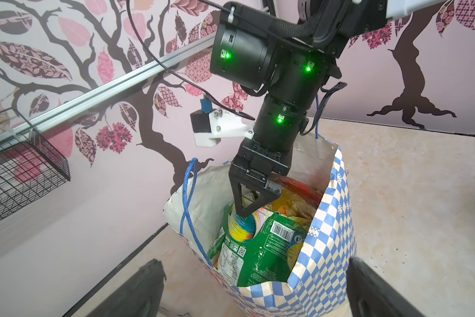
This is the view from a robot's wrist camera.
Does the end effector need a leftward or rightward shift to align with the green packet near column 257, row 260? Right.
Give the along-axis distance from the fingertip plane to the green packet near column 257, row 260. 5.8 inches.
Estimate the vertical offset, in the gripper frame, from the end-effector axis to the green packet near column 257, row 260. 7.2 inches down.
